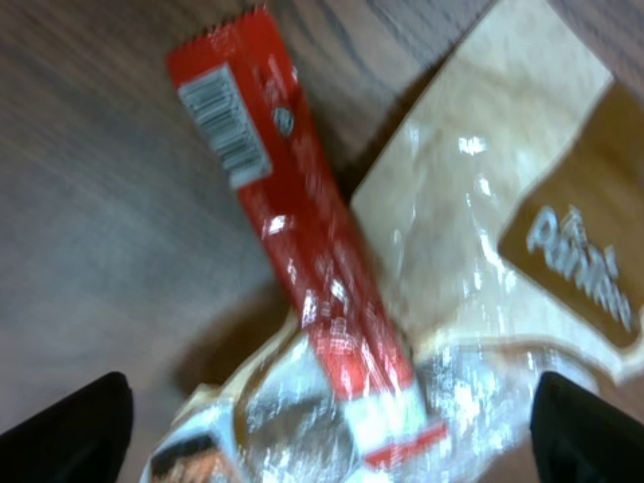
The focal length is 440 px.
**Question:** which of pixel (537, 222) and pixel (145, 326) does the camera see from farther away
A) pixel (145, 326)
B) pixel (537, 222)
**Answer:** A

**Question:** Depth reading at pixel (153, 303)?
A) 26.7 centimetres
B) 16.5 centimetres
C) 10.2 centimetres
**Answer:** B

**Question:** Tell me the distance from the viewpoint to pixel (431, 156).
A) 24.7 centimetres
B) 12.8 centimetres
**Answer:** B

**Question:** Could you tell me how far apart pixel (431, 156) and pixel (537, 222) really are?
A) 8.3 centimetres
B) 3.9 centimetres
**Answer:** B

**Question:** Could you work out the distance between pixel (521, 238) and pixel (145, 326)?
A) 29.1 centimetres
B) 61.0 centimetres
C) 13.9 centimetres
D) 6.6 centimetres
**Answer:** C

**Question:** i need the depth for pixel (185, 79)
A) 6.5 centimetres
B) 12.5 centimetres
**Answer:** B

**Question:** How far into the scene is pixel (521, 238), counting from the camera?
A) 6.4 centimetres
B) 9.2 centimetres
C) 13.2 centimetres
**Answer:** C

